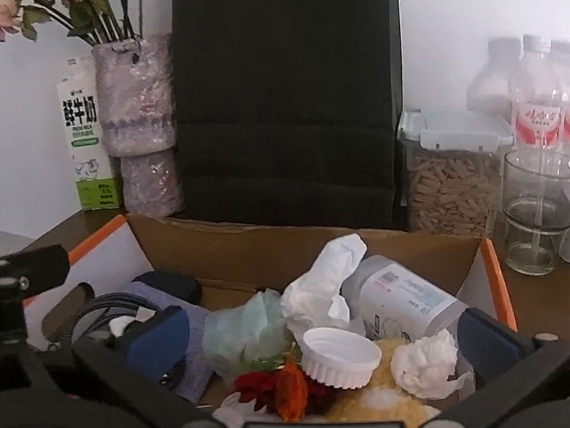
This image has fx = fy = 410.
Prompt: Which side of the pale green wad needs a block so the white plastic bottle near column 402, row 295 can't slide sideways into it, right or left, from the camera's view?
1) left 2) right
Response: 2) right

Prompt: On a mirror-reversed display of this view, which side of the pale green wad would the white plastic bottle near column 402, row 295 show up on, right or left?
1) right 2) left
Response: 2) left

